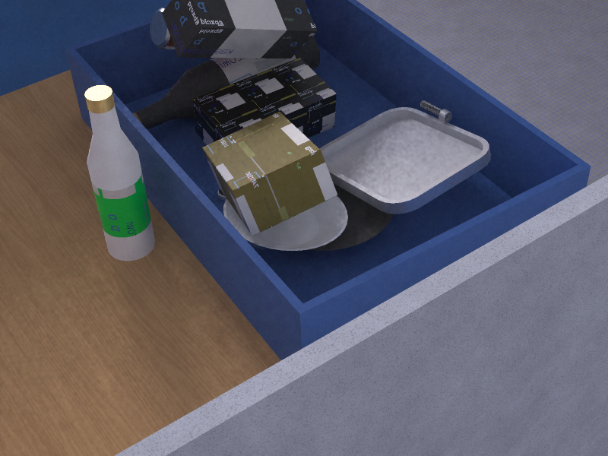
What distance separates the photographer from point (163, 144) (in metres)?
1.35

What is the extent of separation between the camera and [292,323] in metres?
0.98

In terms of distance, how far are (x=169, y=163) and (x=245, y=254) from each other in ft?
0.60

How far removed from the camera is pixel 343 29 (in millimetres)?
1442

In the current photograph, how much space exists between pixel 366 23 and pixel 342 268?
40.9 cm

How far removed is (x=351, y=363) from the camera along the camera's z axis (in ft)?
2.28

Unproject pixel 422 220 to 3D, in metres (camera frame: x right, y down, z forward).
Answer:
(0.150, -0.009, 1.220)

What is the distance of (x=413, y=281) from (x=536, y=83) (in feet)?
6.14

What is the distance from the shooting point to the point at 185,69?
1.45 m

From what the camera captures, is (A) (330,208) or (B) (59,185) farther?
(B) (59,185)

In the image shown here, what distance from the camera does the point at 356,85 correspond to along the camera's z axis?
1.44m

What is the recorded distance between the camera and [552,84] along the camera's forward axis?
9.023 ft

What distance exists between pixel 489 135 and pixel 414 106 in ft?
0.52

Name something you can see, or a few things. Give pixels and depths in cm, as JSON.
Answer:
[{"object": "bolt", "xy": [442, 114], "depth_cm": 123.7}, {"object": "box", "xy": [265, 99], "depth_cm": 131.1}]

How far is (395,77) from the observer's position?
4.501ft

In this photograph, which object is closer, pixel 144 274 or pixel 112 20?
pixel 144 274

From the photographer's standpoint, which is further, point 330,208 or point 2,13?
point 2,13

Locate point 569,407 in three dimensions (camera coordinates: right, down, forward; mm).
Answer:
(279, 189, 1007)
